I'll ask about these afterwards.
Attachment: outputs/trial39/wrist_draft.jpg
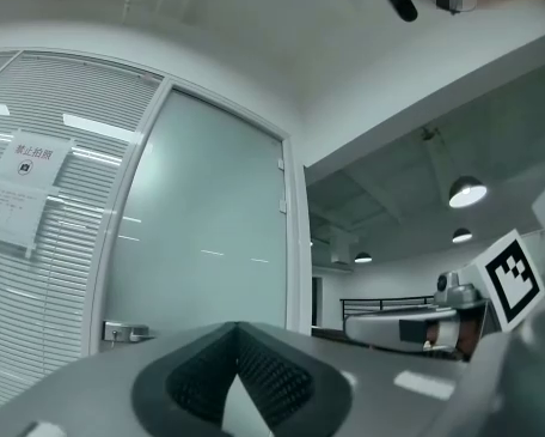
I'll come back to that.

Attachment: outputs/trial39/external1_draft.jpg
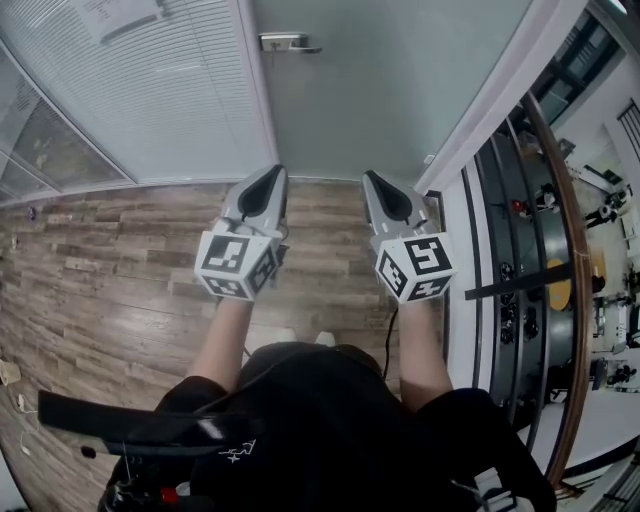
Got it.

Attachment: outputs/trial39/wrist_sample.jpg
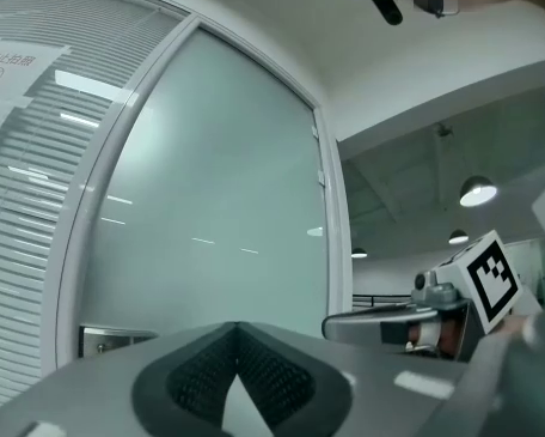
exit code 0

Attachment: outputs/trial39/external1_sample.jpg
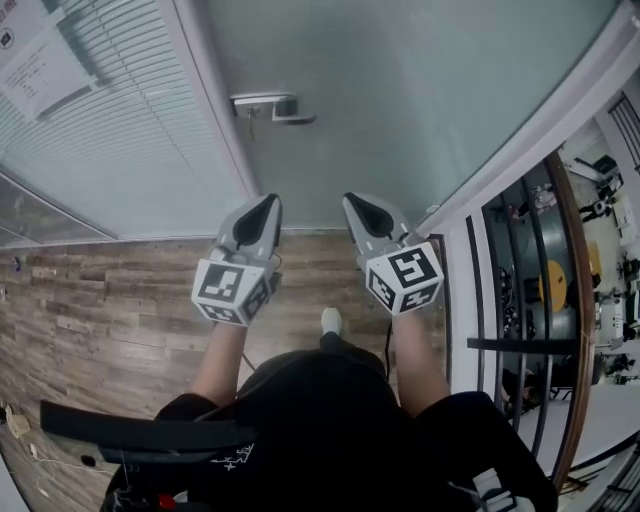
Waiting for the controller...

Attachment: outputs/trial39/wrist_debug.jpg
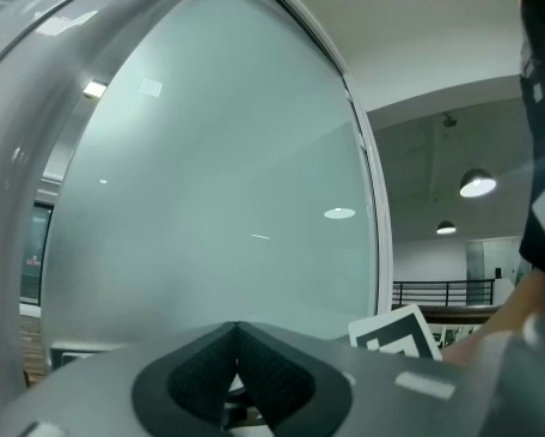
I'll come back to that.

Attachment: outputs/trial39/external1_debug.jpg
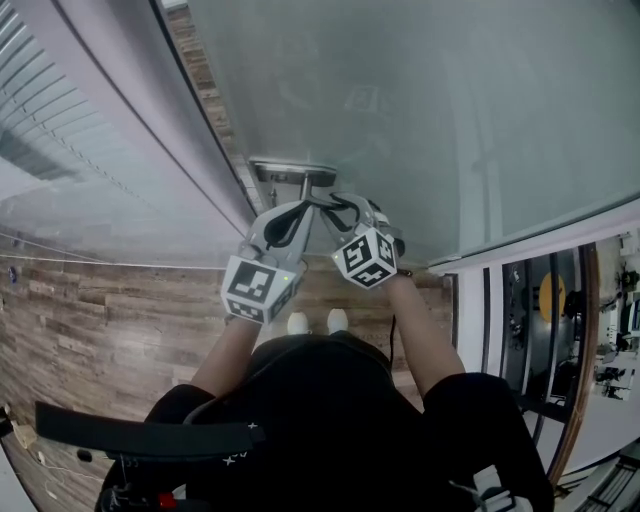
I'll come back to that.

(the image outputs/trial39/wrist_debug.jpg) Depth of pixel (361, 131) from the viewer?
806 millimetres

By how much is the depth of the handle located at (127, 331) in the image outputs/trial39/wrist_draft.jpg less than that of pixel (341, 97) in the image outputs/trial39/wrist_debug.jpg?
352 millimetres

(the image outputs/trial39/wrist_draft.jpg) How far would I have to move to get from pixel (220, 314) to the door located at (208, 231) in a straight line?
361 millimetres

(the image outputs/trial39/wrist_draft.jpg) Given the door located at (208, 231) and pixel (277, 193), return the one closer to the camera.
The door located at (208, 231)

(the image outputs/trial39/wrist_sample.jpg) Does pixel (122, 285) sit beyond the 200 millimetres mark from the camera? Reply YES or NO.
YES

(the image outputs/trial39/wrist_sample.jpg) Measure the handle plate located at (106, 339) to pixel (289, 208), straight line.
662 millimetres

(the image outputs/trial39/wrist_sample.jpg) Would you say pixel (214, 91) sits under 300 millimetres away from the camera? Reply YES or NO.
NO

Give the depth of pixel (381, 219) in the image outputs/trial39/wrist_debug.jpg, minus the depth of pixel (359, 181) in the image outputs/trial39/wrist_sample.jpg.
-2848 millimetres

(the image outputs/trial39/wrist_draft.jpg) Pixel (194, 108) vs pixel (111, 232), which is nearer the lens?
Pixel (111, 232)

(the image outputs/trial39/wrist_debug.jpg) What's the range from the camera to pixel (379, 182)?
739 millimetres

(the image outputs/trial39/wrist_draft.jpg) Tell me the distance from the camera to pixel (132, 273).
501 millimetres

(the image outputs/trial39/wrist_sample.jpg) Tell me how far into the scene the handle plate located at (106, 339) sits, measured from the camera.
208 millimetres

